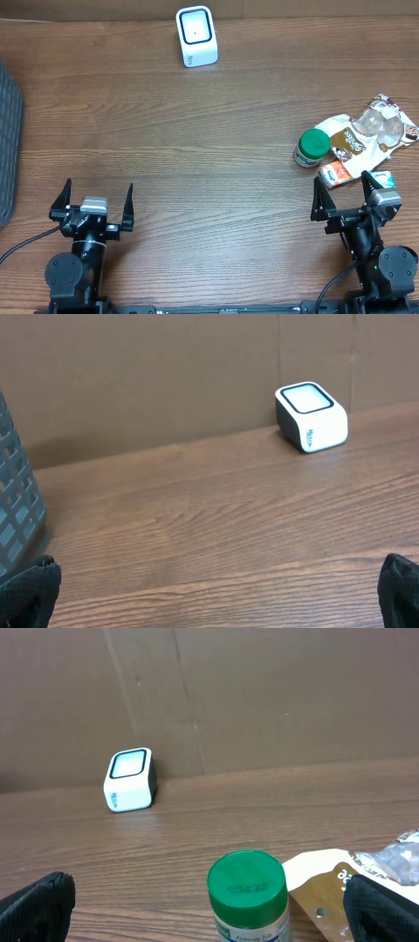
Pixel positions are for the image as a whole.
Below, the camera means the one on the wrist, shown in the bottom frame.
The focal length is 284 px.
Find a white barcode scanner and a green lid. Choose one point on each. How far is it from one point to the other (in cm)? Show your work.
White barcode scanner: at (130, 779), depth ~ 54.3 cm
Green lid: at (248, 895), depth ~ 21.6 cm
Difference across the image ~ 20.5 cm
Depth difference = 54.3 - 21.6 = 32.7 cm
Distance = sqrt(difference across the image**2 + depth difference**2) = sqrt(20.5**2 + 32.7**2) = 38.6 cm
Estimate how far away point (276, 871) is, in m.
0.23
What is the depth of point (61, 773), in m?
0.75
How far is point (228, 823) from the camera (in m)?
0.46
